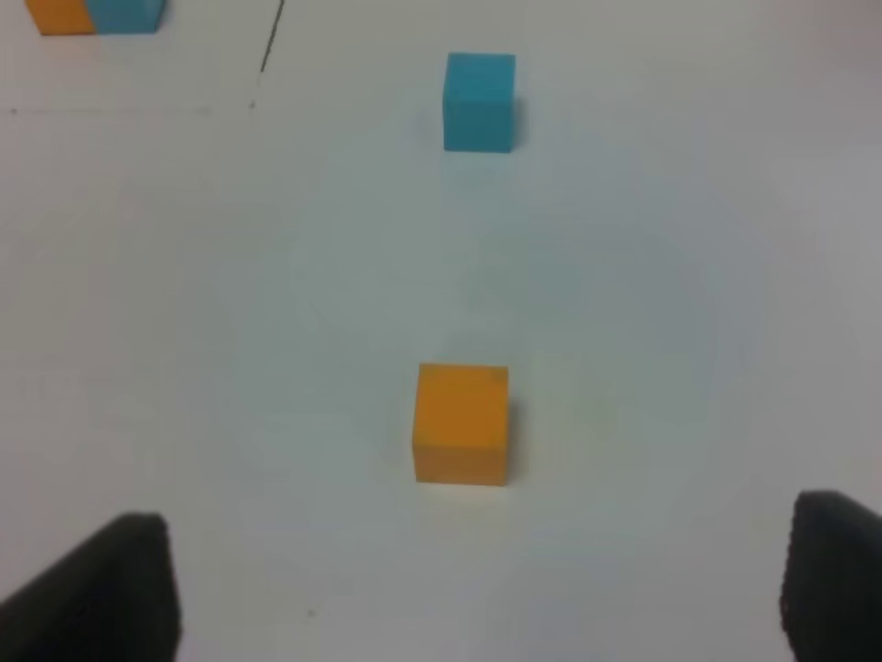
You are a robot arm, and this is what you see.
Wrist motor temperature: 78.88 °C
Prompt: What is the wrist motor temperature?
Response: The wrist motor temperature is 78.88 °C.

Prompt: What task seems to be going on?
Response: The gripper seems to be picking up or arranging small coloured blocks.

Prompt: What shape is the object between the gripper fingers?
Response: A cube-like block

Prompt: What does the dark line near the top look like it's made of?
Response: Possibly a thin mark or crack

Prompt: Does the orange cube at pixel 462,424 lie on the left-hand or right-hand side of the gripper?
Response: right

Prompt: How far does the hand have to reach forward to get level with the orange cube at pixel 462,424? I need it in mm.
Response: roughly 214 mm

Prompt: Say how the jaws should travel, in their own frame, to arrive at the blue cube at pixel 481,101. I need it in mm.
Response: right 31 mm, up 10 mm and forward 394 mm

